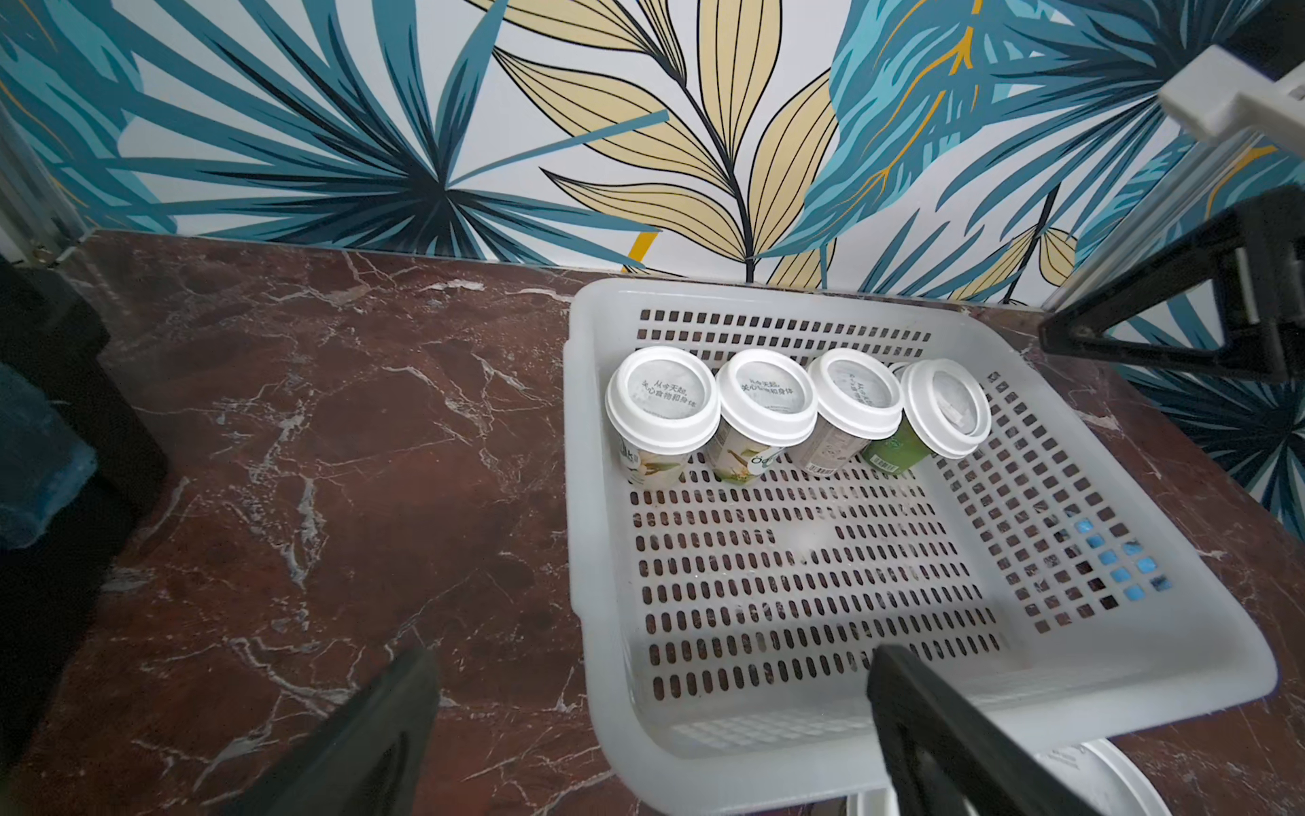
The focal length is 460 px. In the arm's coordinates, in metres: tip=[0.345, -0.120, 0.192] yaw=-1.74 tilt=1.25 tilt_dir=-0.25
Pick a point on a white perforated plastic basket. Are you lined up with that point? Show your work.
White perforated plastic basket: pixel (1008, 559)
Spot straight below the gripper: (596, 741)
Offset right in the image ≈ 0.297 m
Offset up in the image ≈ 0.124 m
Image right, in the arm's axes = (cos(yaw), sin(yaw)) = (cos(-1.74), sin(-1.74)) = (-0.168, -0.986)
Image up, in the arm's axes = (-sin(yaw), cos(yaw)) = (0.986, -0.168)
Move = offset right · image right + offset up · image up = 0.297 · (-0.168, -0.986) + 0.124 · (0.986, -0.168) = (0.072, -0.314) m
Target = tip + move = (0.345, -0.120) + (0.072, -0.314) = (0.417, -0.434) m
Length of the move = √(0.072² + (-0.314)²) = 0.322 m
Lined up (within 0.02 m)? 0.322 ≥ 0.02, so no
